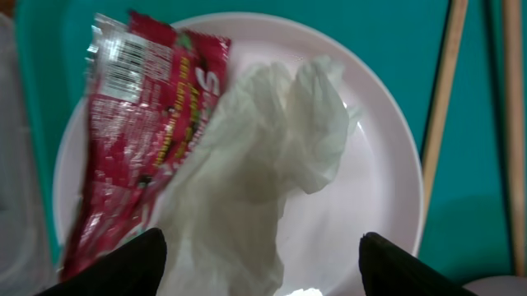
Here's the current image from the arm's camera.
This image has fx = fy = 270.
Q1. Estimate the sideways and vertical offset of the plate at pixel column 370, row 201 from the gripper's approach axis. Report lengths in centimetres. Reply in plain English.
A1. Move 6.2 cm to the right and 2.2 cm down.

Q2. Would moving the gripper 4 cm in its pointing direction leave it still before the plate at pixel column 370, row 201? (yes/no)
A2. Yes

